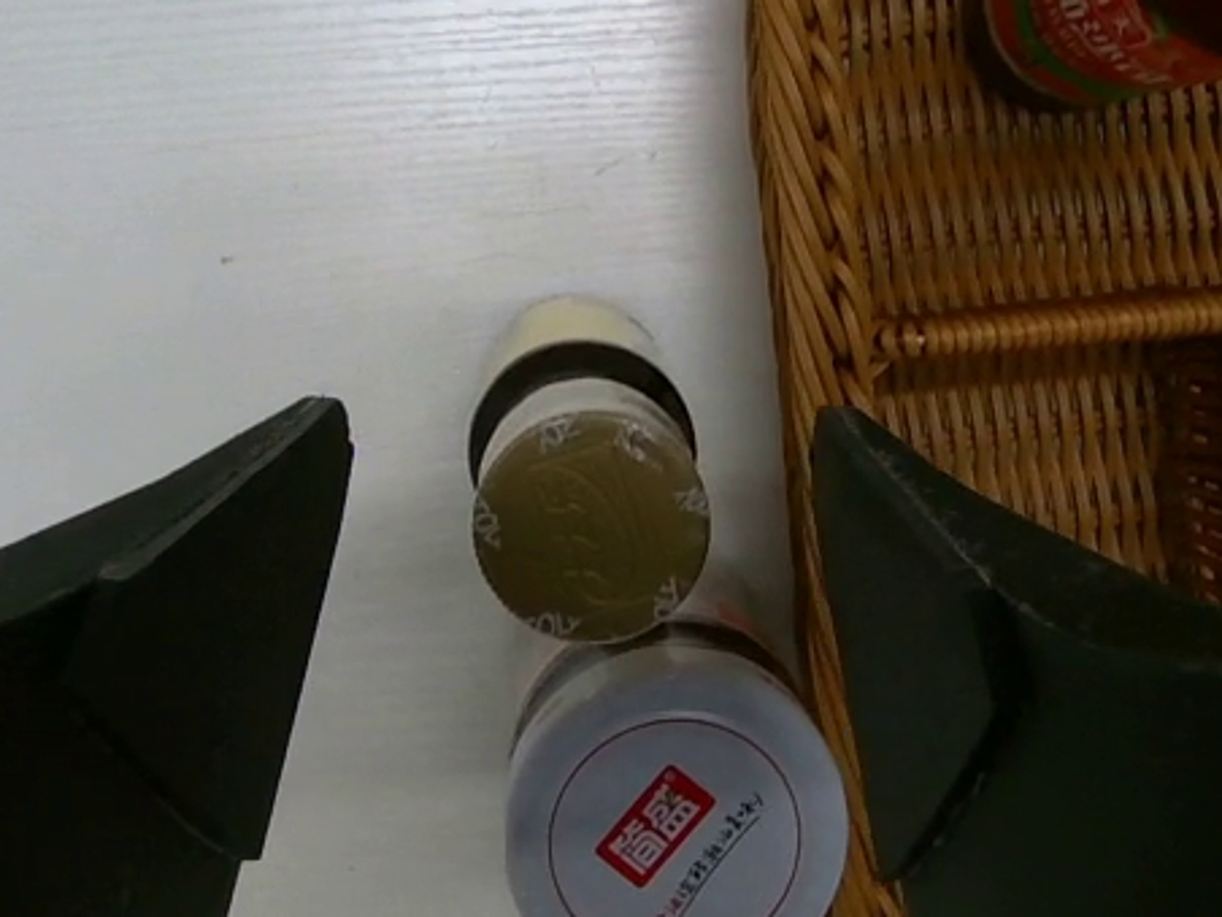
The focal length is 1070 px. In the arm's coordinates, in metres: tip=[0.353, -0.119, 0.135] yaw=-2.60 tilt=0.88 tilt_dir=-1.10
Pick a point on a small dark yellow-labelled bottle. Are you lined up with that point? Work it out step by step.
Small dark yellow-labelled bottle: pixel (588, 520)
Going straight down, the gripper lands at: (574, 427)
Gap right in the image: about 0.000 m
Gap up in the image: about -0.007 m
Image right, in the arm's axes = (cos(yaw), sin(yaw)) = (cos(-2.60), sin(-2.60)) = (-0.857, -0.516)
Image up, in the arm's axes = (-sin(yaw), cos(yaw)) = (0.516, -0.857)
Move = gap right * image right + gap up * image up = 0.000 * (-0.857, -0.516) + (-0.007) * (0.516, -0.857) = (-0.004, 0.006) m
Target = tip + move = (0.353, -0.119) + (-0.004, 0.006) = (0.349, -0.113) m
Length of the move = sqrt((-0.004)^2 + 0.006^2) = 0.007 m
Lined up (within 0.02 m)? 0.007 < 0.02, so yes
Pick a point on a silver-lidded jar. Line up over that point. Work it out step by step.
Silver-lidded jar: pixel (677, 826)
Going straight down, the gripper lands at: (574, 427)
Gap right in the image: about 0.020 m
Gap up in the image: about -0.074 m
Image right, in the arm's axes = (cos(yaw), sin(yaw)) = (cos(-2.60), sin(-2.60)) = (-0.857, -0.516)
Image up, in the arm's axes = (-sin(yaw), cos(yaw)) = (0.516, -0.857)
Move = gap right * image right + gap up * image up = 0.020 * (-0.857, -0.516) + (-0.074) * (0.516, -0.857) = (-0.055, 0.053) m
Target = tip + move = (0.353, -0.119) + (-0.055, 0.053) = (0.298, -0.066) m
Length of the move = sqrt((-0.055)^2 + 0.053^2) = 0.076 m
Lined up to begin with (within 0.02 m)? 0.076 >= 0.02, so no
